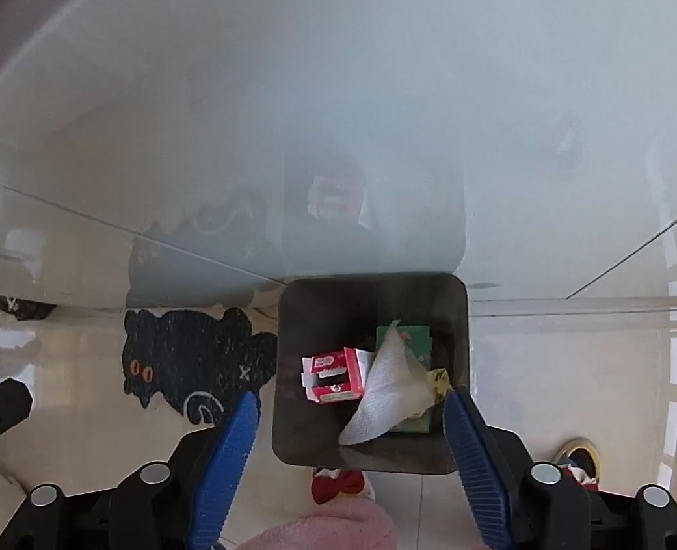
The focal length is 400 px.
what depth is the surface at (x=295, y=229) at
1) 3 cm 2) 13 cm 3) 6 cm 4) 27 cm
4
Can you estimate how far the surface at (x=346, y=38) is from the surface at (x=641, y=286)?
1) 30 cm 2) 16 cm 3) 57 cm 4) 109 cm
3
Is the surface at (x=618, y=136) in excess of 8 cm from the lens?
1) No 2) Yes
2
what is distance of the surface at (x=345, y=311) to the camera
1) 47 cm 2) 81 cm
1
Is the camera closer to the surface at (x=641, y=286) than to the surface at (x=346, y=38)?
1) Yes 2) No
2
